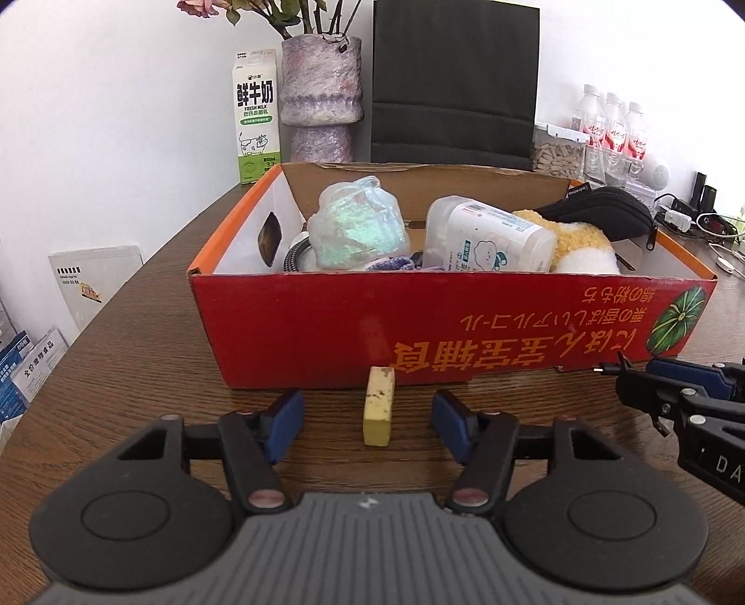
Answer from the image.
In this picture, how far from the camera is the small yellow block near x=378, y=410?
The small yellow block near x=378, y=410 sits about 14.2 centimetres away.

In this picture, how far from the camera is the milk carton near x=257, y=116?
The milk carton near x=257, y=116 sits about 47.5 centimetres away.

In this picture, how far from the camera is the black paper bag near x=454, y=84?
The black paper bag near x=454, y=84 sits about 42.7 centimetres away.

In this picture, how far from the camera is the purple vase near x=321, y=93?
The purple vase near x=321, y=93 sits about 42.9 centimetres away.

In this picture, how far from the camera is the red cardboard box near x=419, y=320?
The red cardboard box near x=419, y=320 sits about 14.9 centimetres away.

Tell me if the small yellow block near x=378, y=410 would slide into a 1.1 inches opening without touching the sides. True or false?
true

